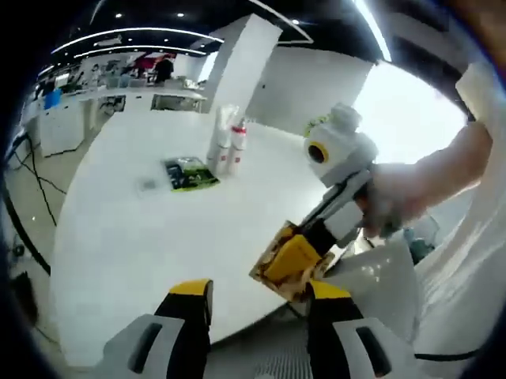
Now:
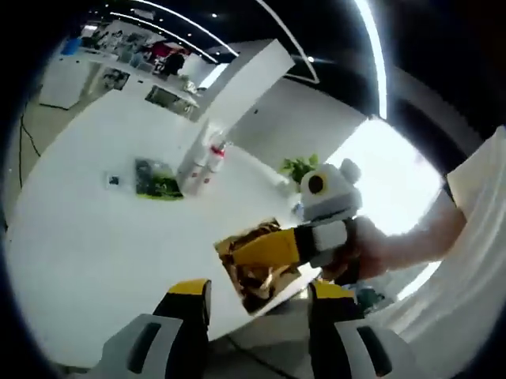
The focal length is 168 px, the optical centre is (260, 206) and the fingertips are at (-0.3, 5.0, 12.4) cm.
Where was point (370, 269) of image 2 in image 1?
[413, 210]
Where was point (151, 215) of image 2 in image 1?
[191, 206]
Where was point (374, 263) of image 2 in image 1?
[414, 204]
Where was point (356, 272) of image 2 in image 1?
[397, 221]
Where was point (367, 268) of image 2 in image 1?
[408, 210]
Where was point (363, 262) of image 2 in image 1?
[401, 208]
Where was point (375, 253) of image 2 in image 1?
[412, 194]
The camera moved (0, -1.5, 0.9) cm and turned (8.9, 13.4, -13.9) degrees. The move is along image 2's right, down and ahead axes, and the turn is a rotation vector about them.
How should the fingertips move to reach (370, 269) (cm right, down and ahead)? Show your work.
Match in image 1: (413, 210)
Lens distortion: too large to triangulate
Estimated depth ≈ 17.0 cm
Right of the camera ≈ 14.0 cm
Down from the camera ≈ 8.1 cm
From the fingertips = (right, down, depth) - fingertips = (14.0, 8.1, 17.0) - (-0.3, 5.0, 12.4) = (14.3, 3.1, 4.6) cm
Is that point where the fingertips would close? no
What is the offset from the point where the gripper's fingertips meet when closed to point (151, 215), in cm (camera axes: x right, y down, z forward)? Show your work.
Match in image 1: (191, 206)
Lens distortion: too large to triangulate
Estimated depth ≈ 26.8 cm
Right of the camera ≈ -20.7 cm
Down from the camera ≈ 1.7 cm
From the fingertips = (right, down, depth) - fingertips = (-20.7, 1.7, 26.8) - (-0.3, 5.0, 12.4) = (-20.4, -3.3, 14.4) cm
Is that point where the fingertips would close? no
